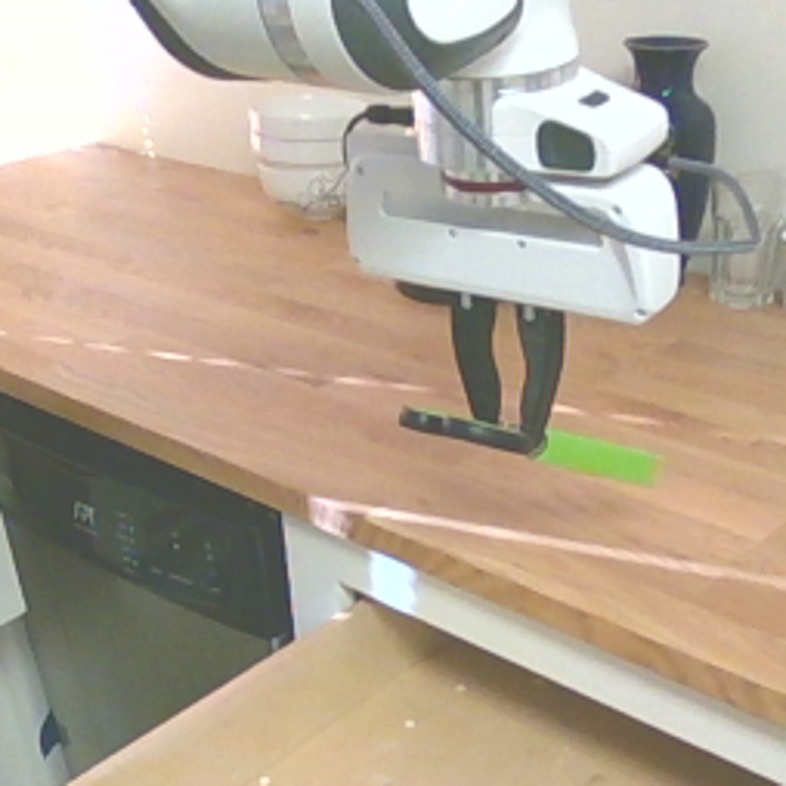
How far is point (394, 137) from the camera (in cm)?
67.8
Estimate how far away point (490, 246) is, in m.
0.66
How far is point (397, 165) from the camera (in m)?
0.67
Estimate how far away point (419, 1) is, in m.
0.51
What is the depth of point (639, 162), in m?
0.60
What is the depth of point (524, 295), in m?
0.67
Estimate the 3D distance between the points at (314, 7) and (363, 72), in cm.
3.3
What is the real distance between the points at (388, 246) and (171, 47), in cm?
16.4
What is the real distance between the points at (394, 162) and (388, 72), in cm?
14.8
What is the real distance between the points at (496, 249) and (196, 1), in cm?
19.7
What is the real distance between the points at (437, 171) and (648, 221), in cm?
12.6
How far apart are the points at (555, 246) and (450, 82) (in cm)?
9.9
